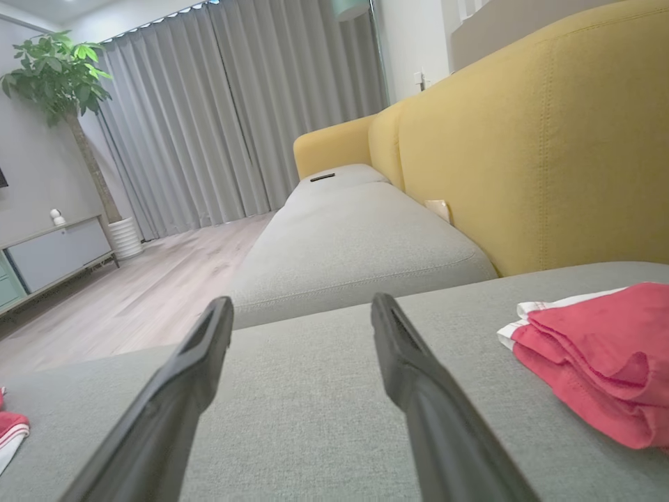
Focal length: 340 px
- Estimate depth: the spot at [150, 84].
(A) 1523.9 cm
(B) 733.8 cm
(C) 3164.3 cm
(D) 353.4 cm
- (D)
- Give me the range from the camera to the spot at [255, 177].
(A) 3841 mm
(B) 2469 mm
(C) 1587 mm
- (A)
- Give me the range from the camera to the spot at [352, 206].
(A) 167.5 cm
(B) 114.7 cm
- (B)
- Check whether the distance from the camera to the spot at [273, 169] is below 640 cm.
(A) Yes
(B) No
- (A)
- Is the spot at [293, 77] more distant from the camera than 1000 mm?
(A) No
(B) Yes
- (B)
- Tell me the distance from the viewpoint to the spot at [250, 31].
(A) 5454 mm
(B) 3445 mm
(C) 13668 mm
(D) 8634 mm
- (B)
